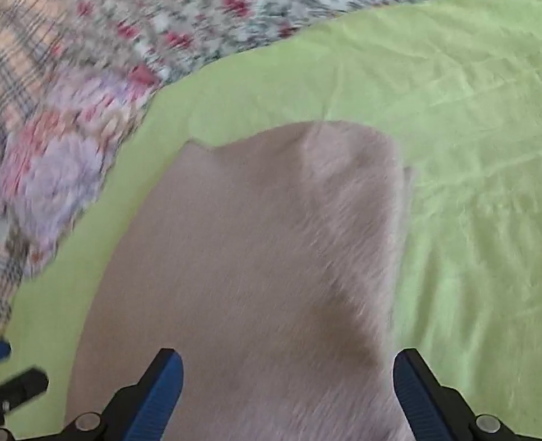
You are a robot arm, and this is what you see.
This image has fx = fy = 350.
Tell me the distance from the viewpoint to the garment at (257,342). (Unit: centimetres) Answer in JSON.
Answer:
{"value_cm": 16.0}
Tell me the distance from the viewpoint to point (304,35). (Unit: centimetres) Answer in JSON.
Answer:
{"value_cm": 41.7}
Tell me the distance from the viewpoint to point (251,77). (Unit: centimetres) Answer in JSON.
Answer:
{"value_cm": 43.3}
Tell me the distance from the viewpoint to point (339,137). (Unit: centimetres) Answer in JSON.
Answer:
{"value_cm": 23.9}
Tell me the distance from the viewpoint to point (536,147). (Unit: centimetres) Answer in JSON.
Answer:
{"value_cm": 19.6}
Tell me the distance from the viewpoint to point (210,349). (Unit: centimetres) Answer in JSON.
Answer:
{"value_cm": 16.8}
